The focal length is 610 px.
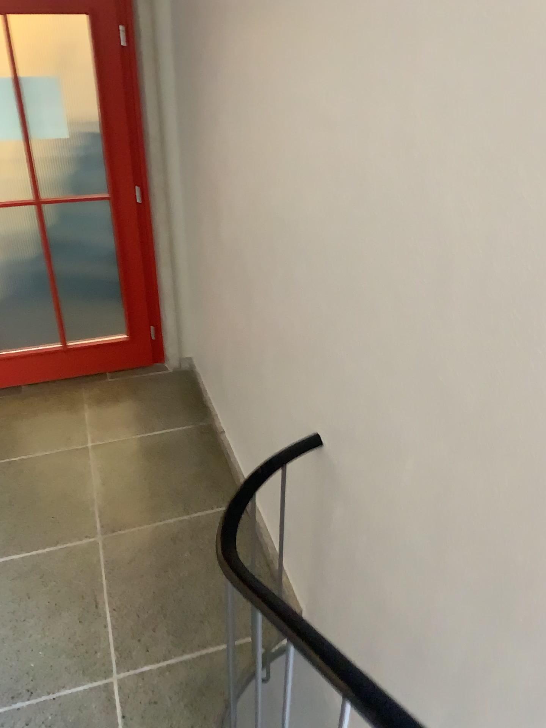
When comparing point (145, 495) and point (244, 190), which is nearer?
point (244, 190)

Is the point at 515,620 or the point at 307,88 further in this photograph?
the point at 307,88

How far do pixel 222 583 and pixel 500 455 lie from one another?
1.74m

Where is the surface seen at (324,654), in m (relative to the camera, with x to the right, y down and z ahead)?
(0.15, 0.87, 1.81)

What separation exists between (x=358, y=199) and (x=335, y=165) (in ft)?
0.46

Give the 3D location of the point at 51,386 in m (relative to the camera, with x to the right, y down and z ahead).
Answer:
(-1.35, 0.15, 3.67)

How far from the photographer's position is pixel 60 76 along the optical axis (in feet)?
9.85

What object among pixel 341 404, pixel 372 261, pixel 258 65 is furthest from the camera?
pixel 258 65

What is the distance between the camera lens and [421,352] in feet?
3.86

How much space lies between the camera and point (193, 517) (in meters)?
2.76

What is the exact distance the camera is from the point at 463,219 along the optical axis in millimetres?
986

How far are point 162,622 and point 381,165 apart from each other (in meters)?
1.87

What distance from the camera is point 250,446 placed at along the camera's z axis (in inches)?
103

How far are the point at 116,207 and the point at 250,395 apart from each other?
1519 mm

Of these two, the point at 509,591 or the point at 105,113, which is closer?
the point at 509,591

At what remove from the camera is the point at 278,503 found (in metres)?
2.08

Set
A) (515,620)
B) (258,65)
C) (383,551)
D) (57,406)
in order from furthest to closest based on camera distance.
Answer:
1. (57,406)
2. (258,65)
3. (383,551)
4. (515,620)

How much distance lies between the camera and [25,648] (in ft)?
7.21

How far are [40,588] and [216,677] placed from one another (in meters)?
0.80

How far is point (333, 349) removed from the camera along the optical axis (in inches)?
63.0

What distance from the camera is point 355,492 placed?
1.59 m

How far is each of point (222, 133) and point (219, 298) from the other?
2.50 feet

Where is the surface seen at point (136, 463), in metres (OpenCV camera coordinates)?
(-0.70, 0.52, 3.09)
